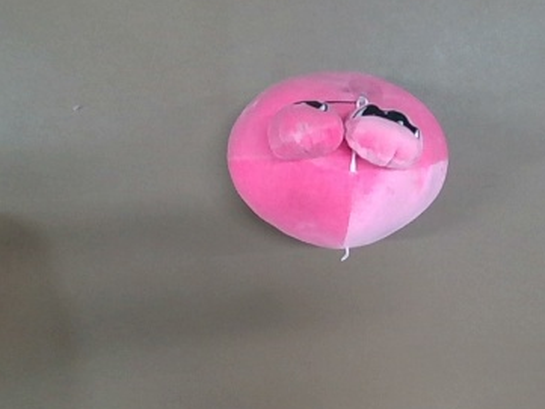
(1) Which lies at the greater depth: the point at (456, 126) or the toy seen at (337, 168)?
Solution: point at (456, 126)
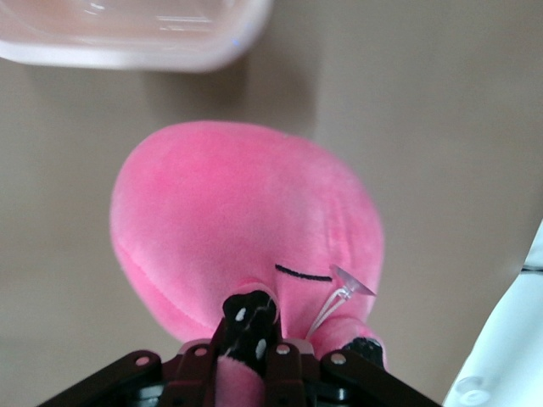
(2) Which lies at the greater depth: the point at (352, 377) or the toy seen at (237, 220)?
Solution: toy seen at (237, 220)
